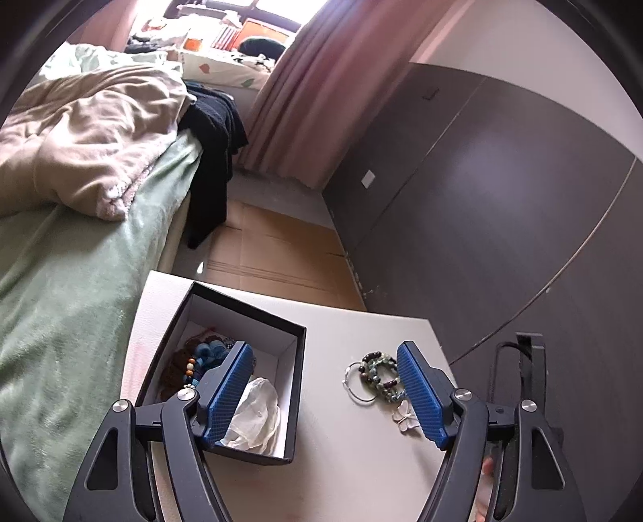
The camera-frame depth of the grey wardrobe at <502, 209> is 60.9 centimetres.
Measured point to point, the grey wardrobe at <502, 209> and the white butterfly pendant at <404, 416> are 70.3 centimetres apart.
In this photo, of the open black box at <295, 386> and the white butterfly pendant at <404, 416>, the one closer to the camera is the open black box.
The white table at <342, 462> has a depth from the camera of 18.8 centimetres.
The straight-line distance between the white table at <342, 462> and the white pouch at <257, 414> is 10.8 centimetres.
